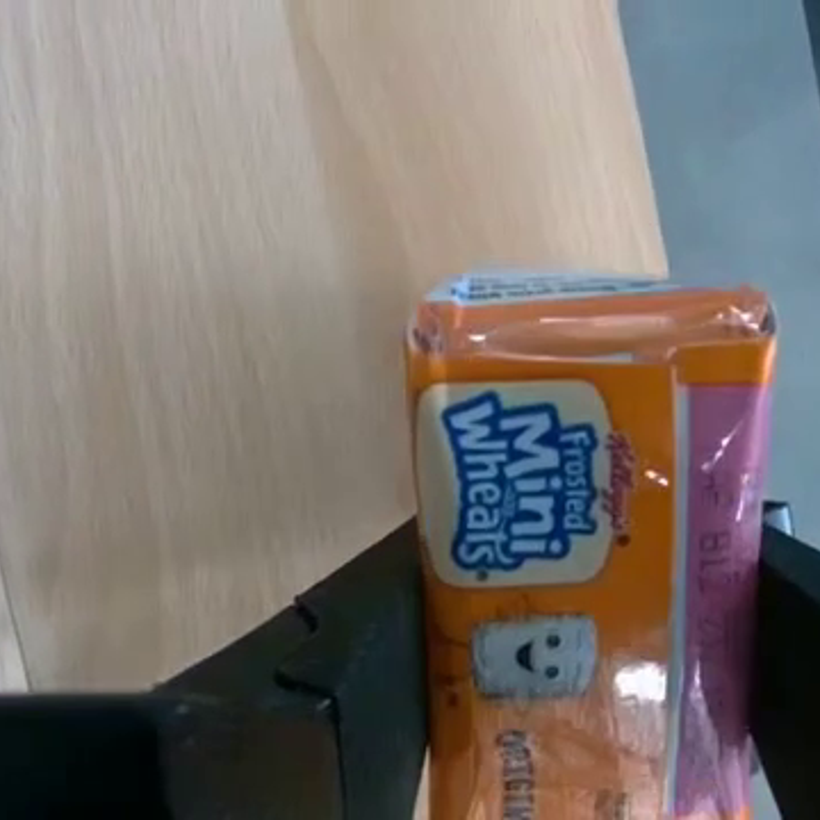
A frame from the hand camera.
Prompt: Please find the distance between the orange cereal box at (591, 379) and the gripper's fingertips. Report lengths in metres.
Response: 0.041 metres

